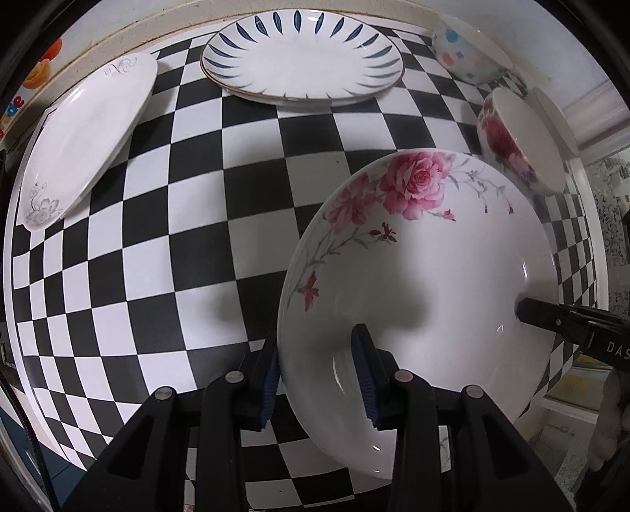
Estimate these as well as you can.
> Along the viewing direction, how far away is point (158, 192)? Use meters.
0.141 metres
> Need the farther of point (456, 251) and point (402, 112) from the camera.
point (402, 112)
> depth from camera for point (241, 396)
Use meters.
0.069 metres
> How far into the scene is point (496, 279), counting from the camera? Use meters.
0.136 metres
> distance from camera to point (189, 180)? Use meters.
0.144 metres
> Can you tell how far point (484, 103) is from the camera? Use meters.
0.136 metres
